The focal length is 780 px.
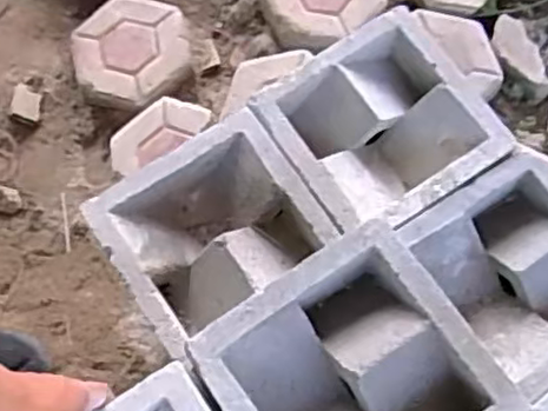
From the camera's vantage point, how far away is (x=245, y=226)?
799 millimetres

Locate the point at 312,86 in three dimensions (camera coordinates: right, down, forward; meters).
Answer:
(0.041, -0.124, 0.820)

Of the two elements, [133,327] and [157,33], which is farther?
[157,33]

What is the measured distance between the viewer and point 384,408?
2.053 feet

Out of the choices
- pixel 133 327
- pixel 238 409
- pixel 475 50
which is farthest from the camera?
pixel 475 50

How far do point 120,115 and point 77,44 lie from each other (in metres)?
0.15

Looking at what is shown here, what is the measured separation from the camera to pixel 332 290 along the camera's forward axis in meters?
0.68

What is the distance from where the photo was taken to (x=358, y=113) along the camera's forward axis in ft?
2.68

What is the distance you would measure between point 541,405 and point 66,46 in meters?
1.03

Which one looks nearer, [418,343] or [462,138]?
[418,343]

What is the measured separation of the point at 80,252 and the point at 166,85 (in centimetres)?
32.3

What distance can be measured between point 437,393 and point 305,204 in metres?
0.23

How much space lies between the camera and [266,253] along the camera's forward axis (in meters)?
0.79

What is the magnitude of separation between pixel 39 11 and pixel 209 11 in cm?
31.7

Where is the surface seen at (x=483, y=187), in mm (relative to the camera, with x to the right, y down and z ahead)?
(209, -18, 780)

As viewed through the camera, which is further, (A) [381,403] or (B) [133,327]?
(B) [133,327]

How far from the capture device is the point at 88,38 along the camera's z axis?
137.5 cm

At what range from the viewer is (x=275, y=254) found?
78.9 cm

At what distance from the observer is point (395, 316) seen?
0.64 m

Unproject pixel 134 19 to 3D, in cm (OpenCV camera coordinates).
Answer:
(-24.4, -32.6, 138.4)

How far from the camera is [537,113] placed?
1.37 metres

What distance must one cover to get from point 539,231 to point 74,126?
2.861ft

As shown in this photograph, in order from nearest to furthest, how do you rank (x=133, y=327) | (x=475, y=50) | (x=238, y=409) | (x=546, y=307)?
1. (x=238, y=409)
2. (x=546, y=307)
3. (x=133, y=327)
4. (x=475, y=50)
